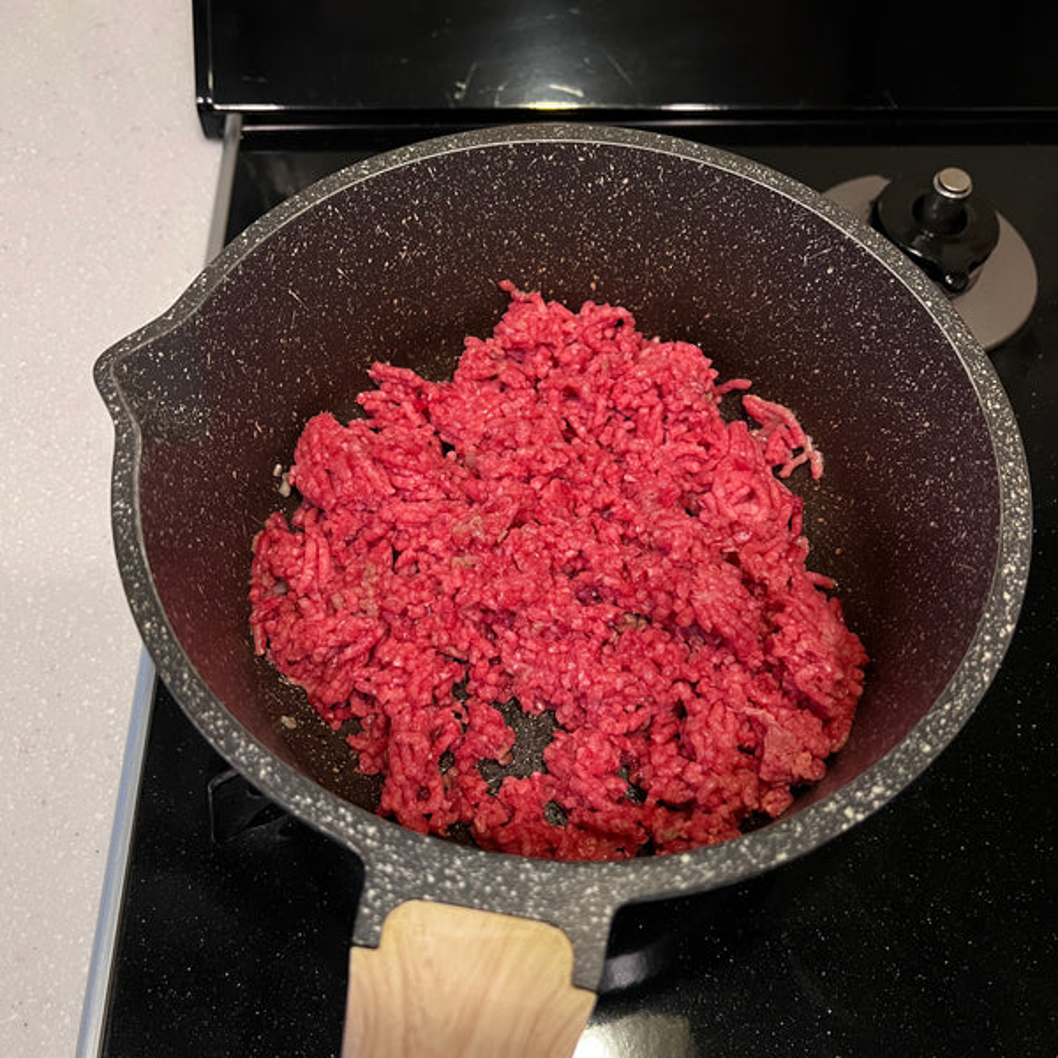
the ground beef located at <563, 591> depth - 15 inches
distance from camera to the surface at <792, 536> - 16 inches
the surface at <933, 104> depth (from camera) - 18 inches
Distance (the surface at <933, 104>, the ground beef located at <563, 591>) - 8 inches
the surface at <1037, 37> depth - 19 inches
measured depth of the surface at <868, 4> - 18 inches
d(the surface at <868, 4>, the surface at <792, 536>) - 7 inches
